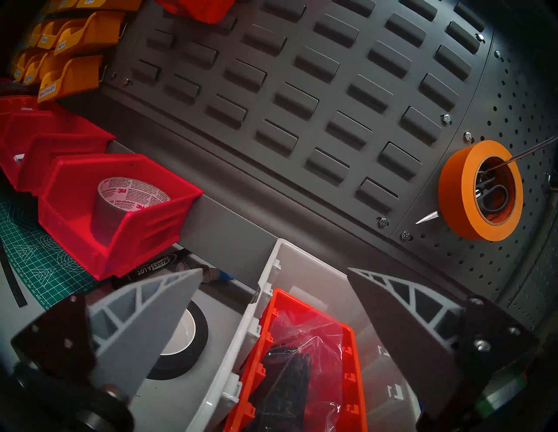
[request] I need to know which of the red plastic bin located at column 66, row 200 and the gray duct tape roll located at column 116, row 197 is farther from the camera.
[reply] the gray duct tape roll
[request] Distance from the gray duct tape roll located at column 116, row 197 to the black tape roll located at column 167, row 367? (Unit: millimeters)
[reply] 193 mm
